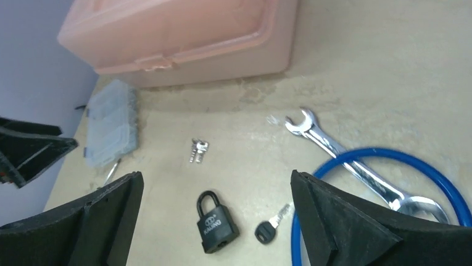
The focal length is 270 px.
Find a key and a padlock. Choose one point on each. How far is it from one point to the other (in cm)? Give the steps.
Key: pixel (265, 229), depth ≈ 36.7 cm
Padlock: pixel (216, 226), depth ≈ 38.7 cm
Offset across the image ≈ 6.7 cm
Depth offset = 38.7 - 36.7 = 2.0 cm
Straight-line distance = √(offset across the image² + depth offset²) = √(6.7² + 2.0²) = 7.0 cm
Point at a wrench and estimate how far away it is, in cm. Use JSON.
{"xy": [409, 204], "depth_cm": 28.8}
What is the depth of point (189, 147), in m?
0.508
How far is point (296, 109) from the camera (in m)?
0.415
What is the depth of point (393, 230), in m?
0.061
